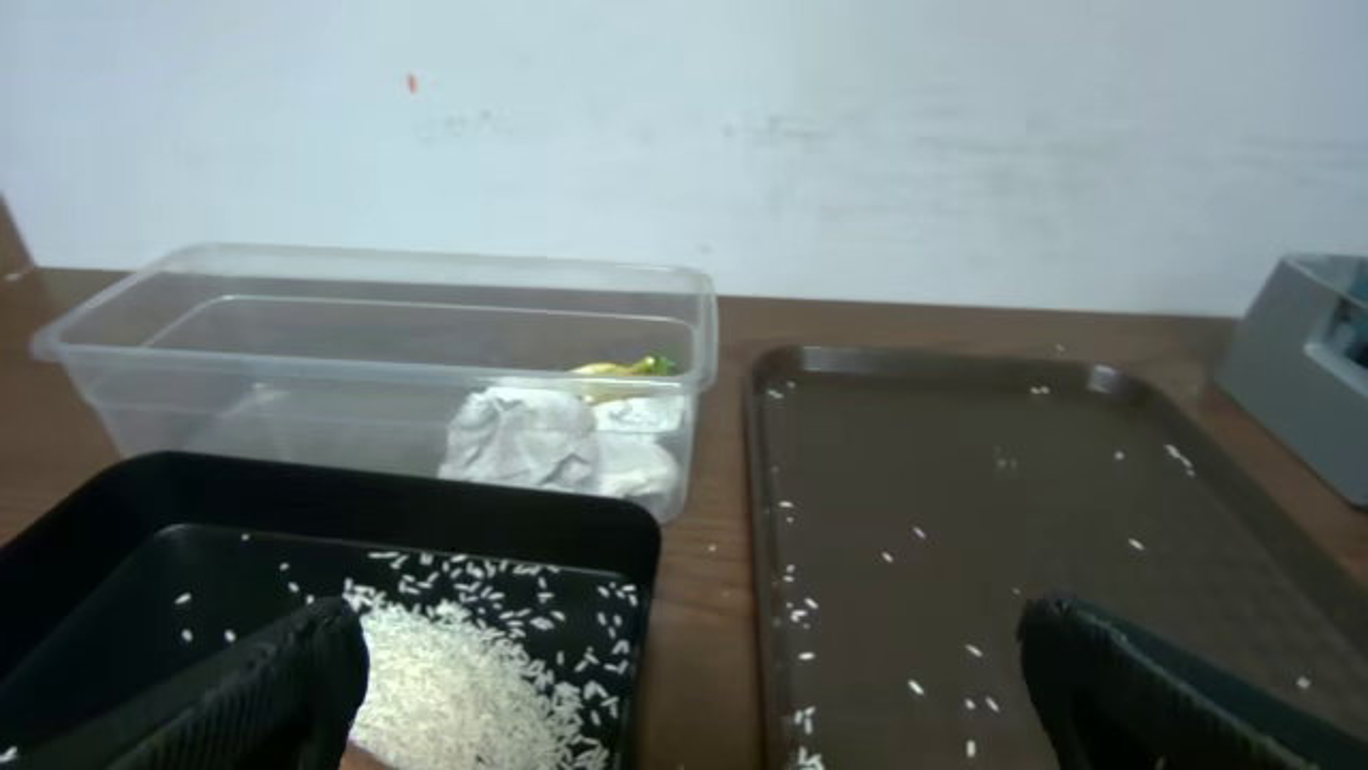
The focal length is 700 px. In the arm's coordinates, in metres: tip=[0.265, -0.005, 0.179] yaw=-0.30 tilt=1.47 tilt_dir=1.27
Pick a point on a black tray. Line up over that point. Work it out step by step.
Black tray: pixel (187, 522)
Spot straight below the gripper: below the image
Error right in the image: about -0.244 m
Error up in the image: about 0.196 m
Image right, in the arm's axes = (cos(yaw), sin(yaw)) = (cos(-0.30), sin(-0.30)) = (0.955, -0.296)
Image up, in the arm's axes = (-sin(yaw), cos(yaw)) = (0.296, 0.955)
Move = error right * image right + error up * image up = -0.244 * (0.955, -0.296) + 0.196 * (0.296, 0.955) = (-0.175, 0.259) m
Target = tip + move = (0.265, -0.005) + (-0.175, 0.259) = (0.090, 0.254) m
Distance to move = sqrt((-0.175)^2 + 0.259^2) = 0.313 m
Already lined up (within 0.02 m)? 0.313 >= 0.02, so no
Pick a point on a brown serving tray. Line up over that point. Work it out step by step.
Brown serving tray: pixel (1022, 458)
Spot straight below the gripper: below the image
Error right in the image: about 0.223 m
Error up in the image: about 0.285 m
Image right, in the arm's axes = (cos(yaw), sin(yaw)) = (cos(-0.30), sin(-0.30)) = (0.955, -0.296)
Image up, in the arm's axes = (-sin(yaw), cos(yaw)) = (0.296, 0.955)
Move = error right * image right + error up * image up = 0.223 * (0.955, -0.296) + 0.285 * (0.296, 0.955) = (0.297, 0.206) m
Target = tip + move = (0.265, -0.005) + (0.297, 0.206) = (0.562, 0.201) m
Distance to move = sqrt(0.297^2 + 0.206^2) = 0.361 m
Already lined up (within 0.02 m)? 0.361 >= 0.02, so no
